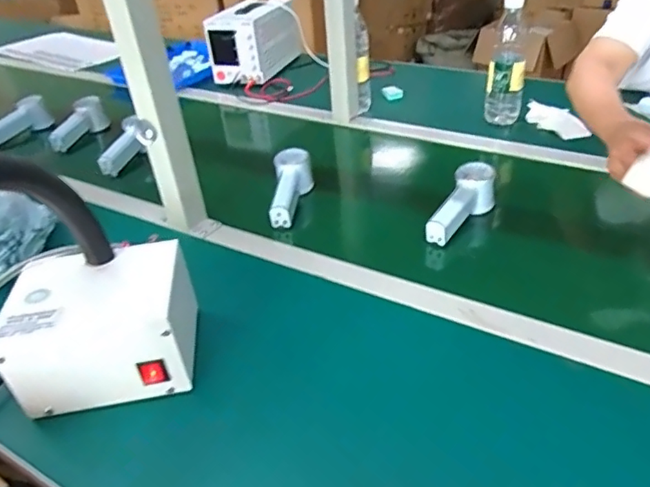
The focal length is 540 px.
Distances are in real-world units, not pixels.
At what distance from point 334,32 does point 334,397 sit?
733 mm

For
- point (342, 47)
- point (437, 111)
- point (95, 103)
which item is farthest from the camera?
point (437, 111)

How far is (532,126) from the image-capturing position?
104.6 centimetres

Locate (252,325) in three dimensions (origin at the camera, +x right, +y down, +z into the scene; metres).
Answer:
(-0.080, 0.092, 0.612)

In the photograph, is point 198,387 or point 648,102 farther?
point 648,102

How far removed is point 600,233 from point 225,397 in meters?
0.698

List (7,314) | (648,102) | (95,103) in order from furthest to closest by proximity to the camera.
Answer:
(95,103), (648,102), (7,314)

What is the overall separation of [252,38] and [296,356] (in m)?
0.941

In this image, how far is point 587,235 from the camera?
0.932 metres

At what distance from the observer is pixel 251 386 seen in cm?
56.4

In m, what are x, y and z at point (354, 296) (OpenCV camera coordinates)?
(0.034, 0.060, 0.615)

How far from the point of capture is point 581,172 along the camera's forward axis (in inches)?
37.46

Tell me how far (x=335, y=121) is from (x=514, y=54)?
1.209 feet

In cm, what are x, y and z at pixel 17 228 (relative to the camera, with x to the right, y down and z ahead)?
(-39.8, -1.9, 72.7)

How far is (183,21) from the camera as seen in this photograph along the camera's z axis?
2.421m

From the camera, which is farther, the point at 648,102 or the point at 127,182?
the point at 127,182

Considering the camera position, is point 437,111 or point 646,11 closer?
point 646,11

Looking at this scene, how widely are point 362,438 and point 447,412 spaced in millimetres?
93

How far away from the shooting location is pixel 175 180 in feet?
2.622

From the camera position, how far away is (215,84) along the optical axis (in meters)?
1.389

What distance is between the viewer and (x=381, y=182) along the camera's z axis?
119.7 centimetres

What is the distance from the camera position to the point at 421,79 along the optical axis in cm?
143.9

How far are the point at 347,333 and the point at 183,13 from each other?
7.274ft
